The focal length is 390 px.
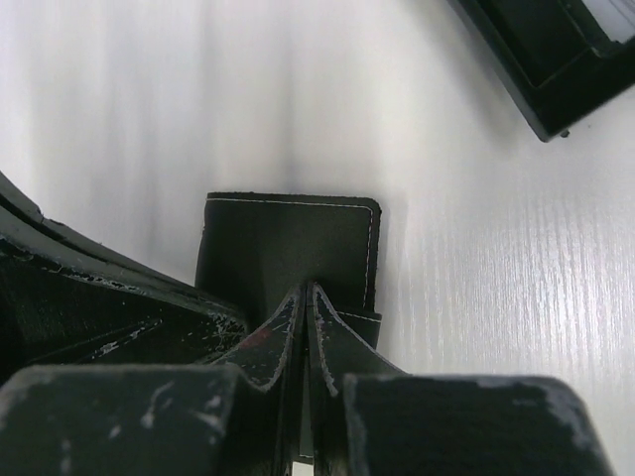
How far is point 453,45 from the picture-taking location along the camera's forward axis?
6.14 inches

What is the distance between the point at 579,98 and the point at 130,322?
153 millimetres

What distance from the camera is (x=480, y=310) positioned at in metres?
0.15

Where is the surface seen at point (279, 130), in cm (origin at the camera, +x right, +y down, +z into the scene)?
(-1.7, -5.0, 17.6)

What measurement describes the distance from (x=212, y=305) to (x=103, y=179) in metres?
0.11

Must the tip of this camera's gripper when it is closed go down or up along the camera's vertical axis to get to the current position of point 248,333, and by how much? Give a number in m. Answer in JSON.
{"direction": "down", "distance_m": 0.019}

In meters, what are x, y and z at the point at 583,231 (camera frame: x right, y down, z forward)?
(0.097, -0.004, 0.141)

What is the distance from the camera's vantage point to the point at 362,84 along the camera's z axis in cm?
16.6

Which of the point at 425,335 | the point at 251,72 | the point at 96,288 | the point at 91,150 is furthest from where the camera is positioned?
the point at 91,150

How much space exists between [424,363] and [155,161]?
15.8cm

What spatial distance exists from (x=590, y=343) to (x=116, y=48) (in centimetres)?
25.6

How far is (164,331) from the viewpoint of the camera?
137mm

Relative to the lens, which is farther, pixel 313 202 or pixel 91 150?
pixel 91 150

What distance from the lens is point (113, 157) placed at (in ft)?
0.66

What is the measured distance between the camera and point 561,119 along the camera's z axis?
114 millimetres

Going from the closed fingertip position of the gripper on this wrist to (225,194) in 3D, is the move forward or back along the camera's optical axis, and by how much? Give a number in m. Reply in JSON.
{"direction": "forward", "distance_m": 0.028}

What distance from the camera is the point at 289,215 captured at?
0.17m

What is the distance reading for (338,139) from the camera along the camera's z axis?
168 millimetres

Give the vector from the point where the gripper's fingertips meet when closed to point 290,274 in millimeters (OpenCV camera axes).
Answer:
(-8, -6, 15)

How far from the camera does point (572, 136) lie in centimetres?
14.3

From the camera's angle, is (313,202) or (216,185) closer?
(313,202)

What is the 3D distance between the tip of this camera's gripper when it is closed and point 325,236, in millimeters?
26

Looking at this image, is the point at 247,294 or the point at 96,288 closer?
the point at 96,288

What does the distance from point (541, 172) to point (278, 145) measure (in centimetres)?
10.8

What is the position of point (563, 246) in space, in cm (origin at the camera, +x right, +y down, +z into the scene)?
(9.1, 0.2, 14.2)

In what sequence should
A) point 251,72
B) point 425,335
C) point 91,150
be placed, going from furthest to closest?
point 91,150, point 251,72, point 425,335

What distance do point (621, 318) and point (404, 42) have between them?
5.29 inches
